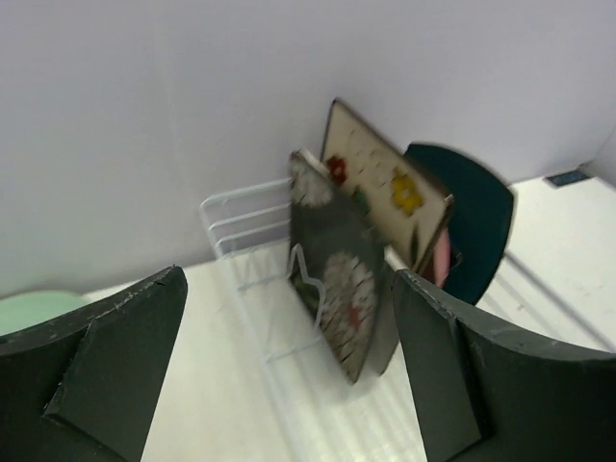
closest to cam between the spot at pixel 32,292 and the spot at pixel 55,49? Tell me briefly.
The spot at pixel 55,49 is nearer.

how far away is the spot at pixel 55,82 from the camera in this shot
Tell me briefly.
The depth is 320 mm.

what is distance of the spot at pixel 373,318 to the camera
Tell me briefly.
342 mm or so.

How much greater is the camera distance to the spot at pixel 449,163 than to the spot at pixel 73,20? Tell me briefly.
Just about 135 mm.

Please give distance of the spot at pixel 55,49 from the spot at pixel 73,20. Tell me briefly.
Roughly 29 mm.

